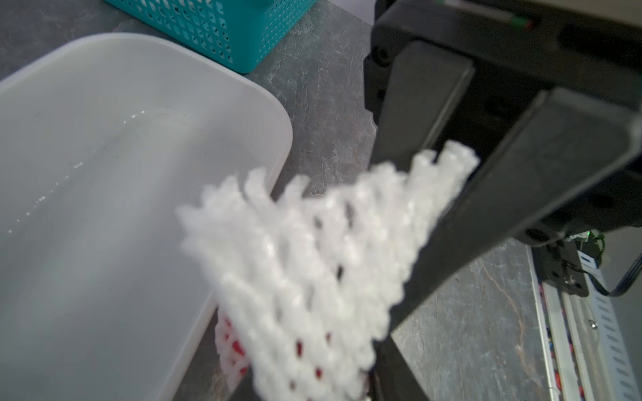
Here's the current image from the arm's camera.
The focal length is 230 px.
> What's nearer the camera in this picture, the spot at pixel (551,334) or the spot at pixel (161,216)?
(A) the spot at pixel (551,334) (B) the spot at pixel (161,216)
(B)
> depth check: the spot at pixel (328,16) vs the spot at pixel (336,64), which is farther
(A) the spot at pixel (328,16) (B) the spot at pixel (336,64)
(A)
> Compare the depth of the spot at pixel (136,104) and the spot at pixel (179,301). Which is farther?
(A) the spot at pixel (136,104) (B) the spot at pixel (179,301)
(A)
